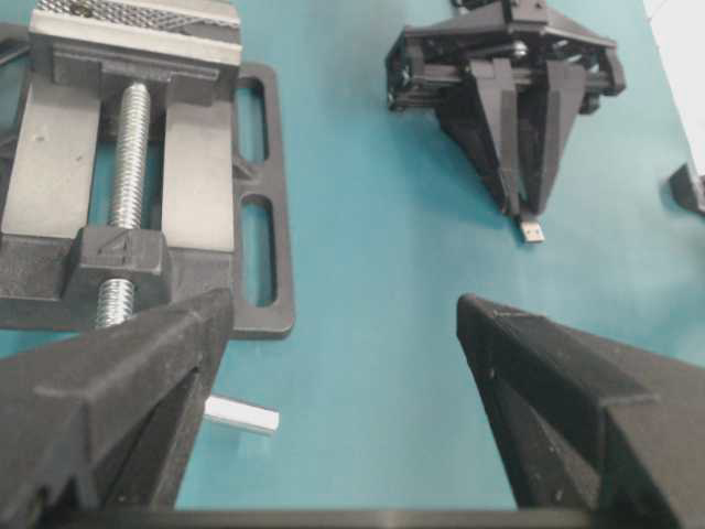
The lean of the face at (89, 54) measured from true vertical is 49 degrees.
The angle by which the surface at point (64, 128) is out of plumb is 89 degrees.
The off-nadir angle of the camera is 39 degrees.
